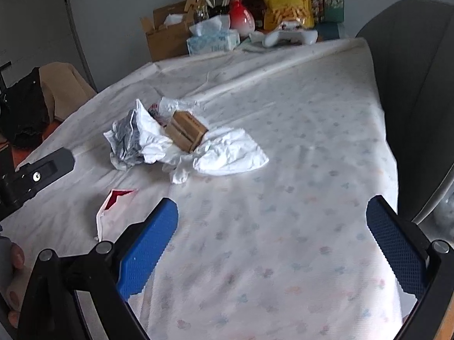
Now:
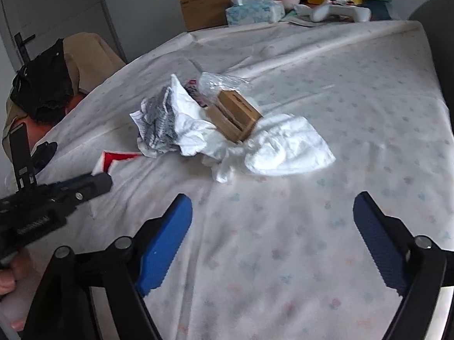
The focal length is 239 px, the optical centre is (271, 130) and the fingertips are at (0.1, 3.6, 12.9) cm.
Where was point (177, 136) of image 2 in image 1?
[141, 148]
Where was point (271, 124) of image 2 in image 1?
[216, 136]
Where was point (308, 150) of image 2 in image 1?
[246, 154]
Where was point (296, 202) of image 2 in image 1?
[235, 195]
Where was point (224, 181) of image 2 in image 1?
[179, 182]
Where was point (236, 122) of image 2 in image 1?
[188, 136]
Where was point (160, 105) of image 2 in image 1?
[128, 124]
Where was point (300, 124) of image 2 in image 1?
[239, 134]
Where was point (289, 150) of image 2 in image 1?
[229, 155]
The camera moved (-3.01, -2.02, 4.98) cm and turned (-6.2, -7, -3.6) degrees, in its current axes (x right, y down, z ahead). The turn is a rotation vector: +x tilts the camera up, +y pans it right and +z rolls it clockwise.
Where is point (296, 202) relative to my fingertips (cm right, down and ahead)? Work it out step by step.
Match in image 1: (235, 195)
Lens distortion: small
Corrected for the turn = (235, 195) rotated by (6.2, 7, 3.6) degrees = (262, 166)
Parallax in y = 166 - 202 = -36 px
Pixels from centre = 166 - 130 = 36 px
Depth = (focal length · move down - pixels from centre · move ahead) / parallax = (239 · (-2.02) - 36 · 4.98) / (-36) = (-482.78 - 179.28) / (-36) = -662.06 / (-36) = 18.4 cm
Right of the camera ≈ 2.0 cm
Down from the camera ≈ 5.8 cm
From the fingertips = (right, down, depth) - fingertips = (2.0, 5.8, 18.4) - (0.1, 3.6, 12.9) = (1.9, 2.2, 5.5) cm
If I closed now, would that point be between the fingertips? no
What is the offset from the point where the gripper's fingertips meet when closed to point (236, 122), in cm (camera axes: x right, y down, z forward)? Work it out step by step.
Match in image 1: (188, 136)
Lens distortion: too large to triangulate
Depth ≈ 22.5 cm
Right of the camera = (x - centre x) · depth / focal length = (236 - 271) · 22.5 / 239 = -3.3 cm
Down from the camera = (y - centre y) · depth / focal length = (122 - 130) · 22.5 / 239 = -0.8 cm
From the fingertips = (right, down, depth) - fingertips = (-3.3, -0.8, 22.5) - (0.1, 3.6, 12.9) = (-3.4, -4.4, 9.6) cm
If I closed now, would that point be between the fingertips? no
